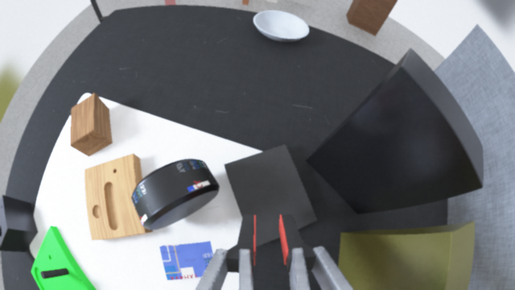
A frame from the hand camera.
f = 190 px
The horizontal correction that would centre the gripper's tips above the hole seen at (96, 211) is 21cm.
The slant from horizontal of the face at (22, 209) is 90 degrees.
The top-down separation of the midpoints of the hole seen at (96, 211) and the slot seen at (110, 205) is 3cm.
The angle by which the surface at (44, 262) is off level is 0 degrees.
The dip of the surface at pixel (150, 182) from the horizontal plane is 6 degrees.
